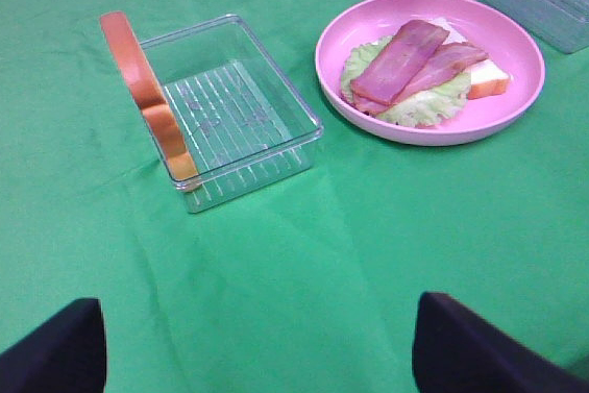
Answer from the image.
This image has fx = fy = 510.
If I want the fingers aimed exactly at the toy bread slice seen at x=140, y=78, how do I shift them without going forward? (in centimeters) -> left by 7.9 cm, then up by 2.1 cm
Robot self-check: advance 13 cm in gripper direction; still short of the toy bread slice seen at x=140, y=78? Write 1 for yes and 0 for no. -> 1
